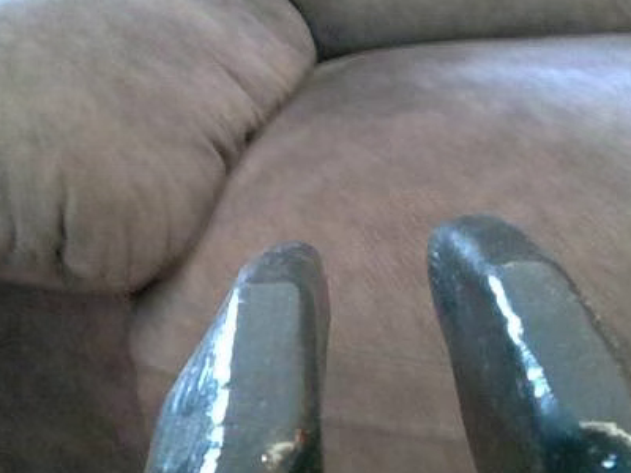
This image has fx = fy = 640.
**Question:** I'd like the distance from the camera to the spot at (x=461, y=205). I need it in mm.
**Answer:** That's 378 mm.

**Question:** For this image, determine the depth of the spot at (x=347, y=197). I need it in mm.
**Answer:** It's roughly 400 mm from the lens.

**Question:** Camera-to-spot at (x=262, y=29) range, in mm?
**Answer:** Estimated at 627 mm.

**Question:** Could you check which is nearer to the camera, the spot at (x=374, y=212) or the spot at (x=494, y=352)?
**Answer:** I'd say the spot at (x=494, y=352).

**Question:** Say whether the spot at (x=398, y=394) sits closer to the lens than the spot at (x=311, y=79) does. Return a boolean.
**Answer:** true

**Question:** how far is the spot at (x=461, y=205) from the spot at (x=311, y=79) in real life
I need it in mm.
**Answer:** Straight line: 333 mm.

